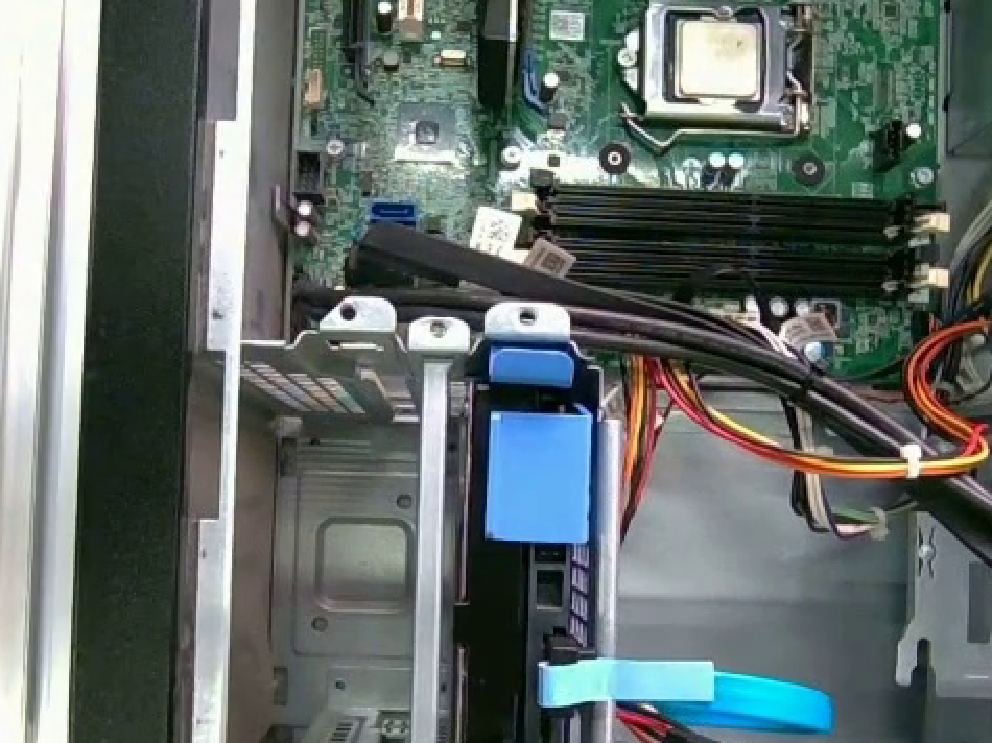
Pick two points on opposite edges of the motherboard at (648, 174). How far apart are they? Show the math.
Real size ≈ 24.2 cm
Endpoints: (295, 174), (936, 174)
Size in pixels = 936 − 295 = 641 px
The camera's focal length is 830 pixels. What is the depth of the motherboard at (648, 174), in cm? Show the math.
Depth = focal length × real size / size in pixels = 830 × 24.2 / 641 = 31.3 cm
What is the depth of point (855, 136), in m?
0.313
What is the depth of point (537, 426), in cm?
16.6
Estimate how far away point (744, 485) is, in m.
0.325
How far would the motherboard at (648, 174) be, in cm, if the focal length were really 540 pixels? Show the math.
Depth = focal length × real size / size in pixels = 540 × 24.2 / 641 = 20.4 cm
